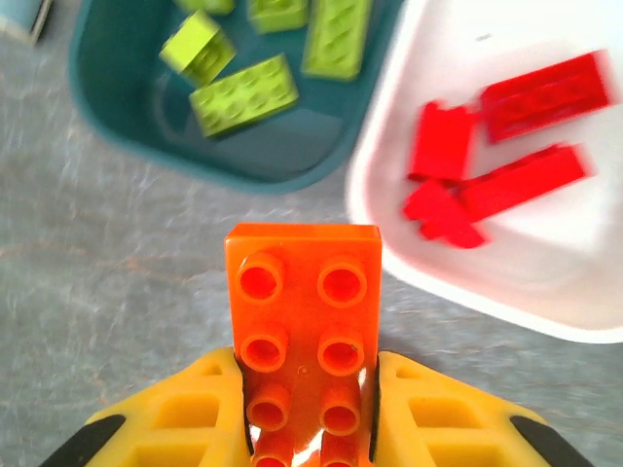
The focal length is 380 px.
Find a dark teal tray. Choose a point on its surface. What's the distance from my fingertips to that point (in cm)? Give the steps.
Where the fingertips would meet: pixel (317, 373), depth ~ 9.3 cm
Dark teal tray: pixel (107, 126), depth ~ 20.5 cm
Ahead = object depth - fingertip depth = 20.5 - 9.3 = 11.2 cm
Right of the fingertips ~ -11.3 cm
Down from the fingertips ~ -9.1 cm
Distance = sqrt(ahead**2 + right**2 + down**2) = sqrt(11.2**2 + (-11.3)**2 + (-9.1)**2) = 18.3 cm
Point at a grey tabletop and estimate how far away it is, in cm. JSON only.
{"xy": [117, 292], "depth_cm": 27.0}
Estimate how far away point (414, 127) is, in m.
0.240
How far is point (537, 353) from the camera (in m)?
0.234
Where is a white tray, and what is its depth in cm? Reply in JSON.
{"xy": [389, 209], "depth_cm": 23.7}
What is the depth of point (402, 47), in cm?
18.1
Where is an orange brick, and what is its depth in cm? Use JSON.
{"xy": [304, 292], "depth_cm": 7.8}
